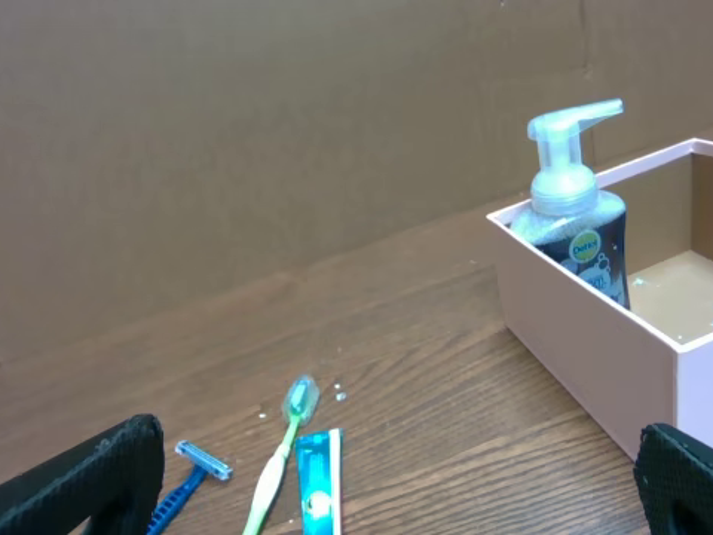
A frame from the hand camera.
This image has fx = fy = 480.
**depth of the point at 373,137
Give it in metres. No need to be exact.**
0.56

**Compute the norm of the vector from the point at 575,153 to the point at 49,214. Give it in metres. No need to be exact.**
0.54

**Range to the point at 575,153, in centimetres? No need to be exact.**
28

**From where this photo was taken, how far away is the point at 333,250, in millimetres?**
618

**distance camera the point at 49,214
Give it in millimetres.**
557

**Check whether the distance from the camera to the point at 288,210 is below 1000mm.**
Yes.

